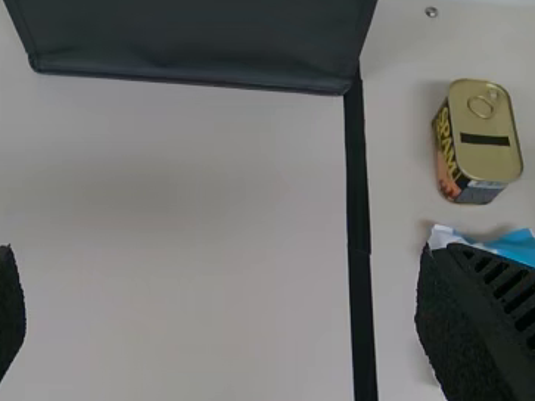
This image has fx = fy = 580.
Can you estimate how wide the can @ (475, 126) actually is?

6.3 cm

Before I go further, how long is the can @ (475, 126)?

10.6 cm

